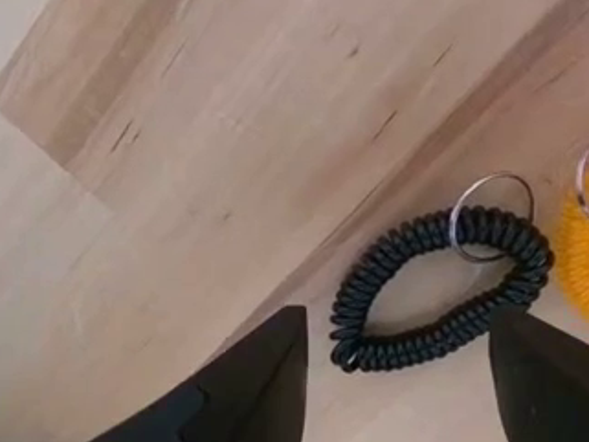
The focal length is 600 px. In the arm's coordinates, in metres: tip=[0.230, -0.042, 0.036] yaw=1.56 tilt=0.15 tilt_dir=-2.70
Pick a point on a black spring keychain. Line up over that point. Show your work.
Black spring keychain: pixel (435, 288)
Where the gripper would land: (399, 269)
Error right in the picture ≈ 0.010 m
Error up in the picture ≈ -0.007 m
Picture right, in the arm's axes = (cos(yaw), sin(yaw)) = (cos(1.56), sin(1.56)) = (0.011, 1.000)
Picture up, in the arm's axes = (-sin(yaw), cos(yaw)) = (-1.000, 0.011)
Move = error right * picture right + error up * picture up = 0.010 * (0.011, 1.000) + (-0.007) * (-1.000, 0.011) = (0.007, 0.010) m
Goal = tip + move = (0.230, -0.042) + (0.007, 0.010) = (0.237, -0.032) m
Distance to move = sqrt(0.007^2 + 0.010^2) = 0.012 m
Lined up already (within 0.02 m)? 0.012 < 0.02, so yes
